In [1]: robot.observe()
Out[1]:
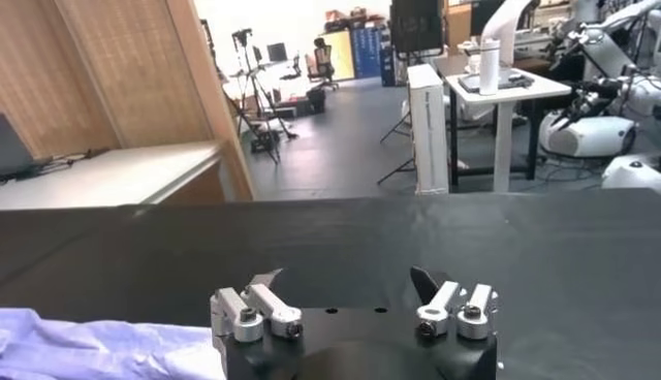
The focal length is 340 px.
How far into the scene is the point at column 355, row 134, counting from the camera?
12.9 ft
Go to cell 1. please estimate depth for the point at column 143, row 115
5.5 ft
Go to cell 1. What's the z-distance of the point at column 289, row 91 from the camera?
17.9 ft
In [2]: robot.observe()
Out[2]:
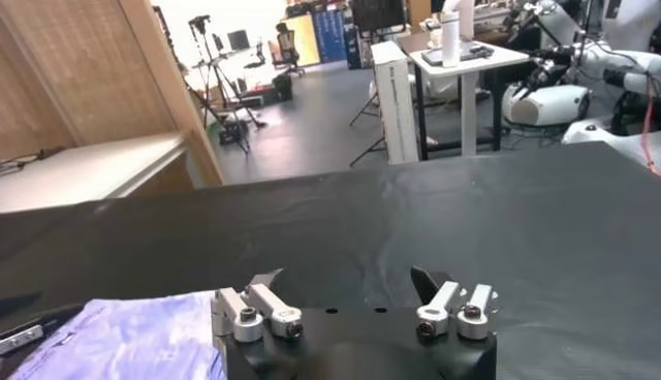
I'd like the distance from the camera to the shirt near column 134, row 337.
1.2 ft
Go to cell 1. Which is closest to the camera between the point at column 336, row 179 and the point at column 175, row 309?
the point at column 175, row 309
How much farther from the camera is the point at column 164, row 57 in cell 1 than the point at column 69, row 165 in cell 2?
0.9 ft
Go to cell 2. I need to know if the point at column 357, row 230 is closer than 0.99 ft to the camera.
no
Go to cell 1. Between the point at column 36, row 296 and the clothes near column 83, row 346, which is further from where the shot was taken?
the point at column 36, row 296
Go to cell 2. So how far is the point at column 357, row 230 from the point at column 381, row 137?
8.5 ft
